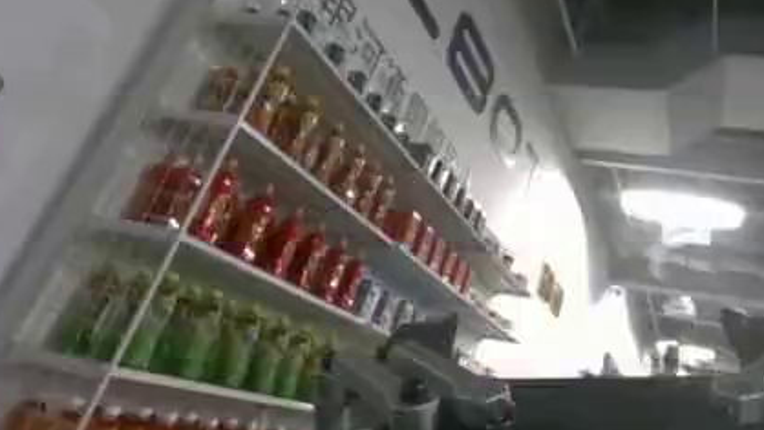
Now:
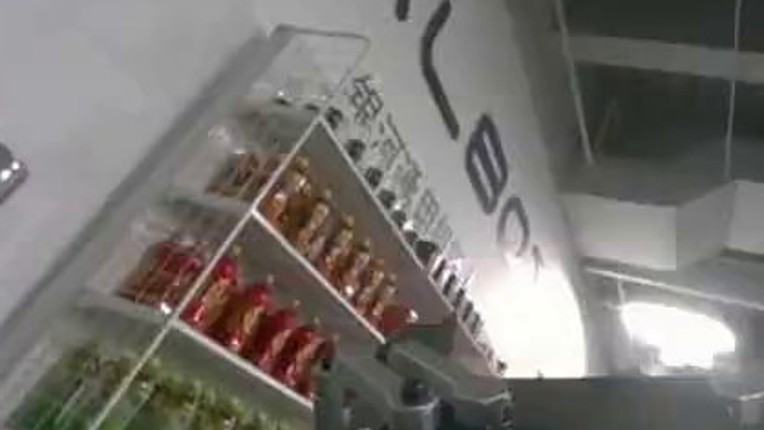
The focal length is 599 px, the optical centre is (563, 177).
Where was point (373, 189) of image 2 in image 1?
[359, 93]
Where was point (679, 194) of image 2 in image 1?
[668, 77]
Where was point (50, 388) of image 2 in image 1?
[78, 309]
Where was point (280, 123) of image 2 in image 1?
[253, 33]
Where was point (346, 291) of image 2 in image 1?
[347, 197]
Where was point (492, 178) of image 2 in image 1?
[478, 77]
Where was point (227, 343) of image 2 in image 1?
[239, 253]
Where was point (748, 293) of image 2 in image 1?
[742, 169]
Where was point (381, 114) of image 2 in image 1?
[356, 18]
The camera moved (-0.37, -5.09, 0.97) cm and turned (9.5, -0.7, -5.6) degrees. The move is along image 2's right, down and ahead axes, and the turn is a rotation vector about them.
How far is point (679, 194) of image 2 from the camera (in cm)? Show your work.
In image 1: (668, 77)
Lens distortion: small
Corrected for the turn = (668, 77) rotated by (-9.5, 0.7, 5.6) degrees = (679, 188)
Parallax in y = 188 − 194 = -6 px, too small to triangulate
Depth by eye ≈ 454.1 cm
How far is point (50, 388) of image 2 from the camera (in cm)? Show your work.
In image 1: (78, 309)
Lens distortion: too large to triangulate
Depth by eye ≈ 132.0 cm
